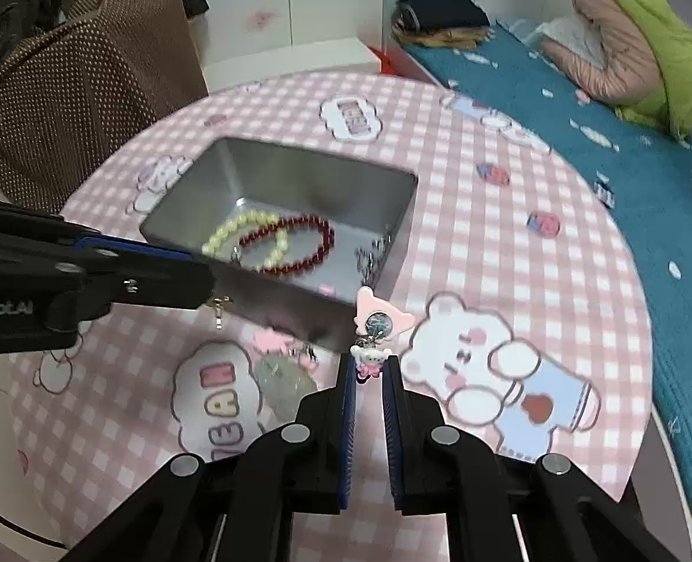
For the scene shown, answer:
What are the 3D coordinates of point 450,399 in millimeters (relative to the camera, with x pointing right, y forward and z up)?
(60, 193, -69)

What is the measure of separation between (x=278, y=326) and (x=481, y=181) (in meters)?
0.209

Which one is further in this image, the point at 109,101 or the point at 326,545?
the point at 109,101

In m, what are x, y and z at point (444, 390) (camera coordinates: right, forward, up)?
(0.056, 0.197, -0.064)

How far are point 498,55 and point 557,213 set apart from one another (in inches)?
45.98

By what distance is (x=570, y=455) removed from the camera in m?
0.166

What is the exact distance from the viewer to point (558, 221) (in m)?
0.261

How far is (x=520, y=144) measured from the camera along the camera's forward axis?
12.51 inches

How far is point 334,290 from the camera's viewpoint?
0.234 metres

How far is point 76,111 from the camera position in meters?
0.504

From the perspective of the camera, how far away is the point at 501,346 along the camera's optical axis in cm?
20.9

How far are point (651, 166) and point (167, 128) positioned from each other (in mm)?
1185

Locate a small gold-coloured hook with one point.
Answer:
(218, 307)

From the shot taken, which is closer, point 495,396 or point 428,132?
point 495,396

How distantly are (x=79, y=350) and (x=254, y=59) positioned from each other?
130.2cm

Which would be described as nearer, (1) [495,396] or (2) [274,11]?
(1) [495,396]

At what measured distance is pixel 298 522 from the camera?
160 millimetres

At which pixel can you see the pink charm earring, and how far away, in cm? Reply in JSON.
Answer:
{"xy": [376, 325], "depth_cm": 13.5}

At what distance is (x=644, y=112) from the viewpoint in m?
0.820
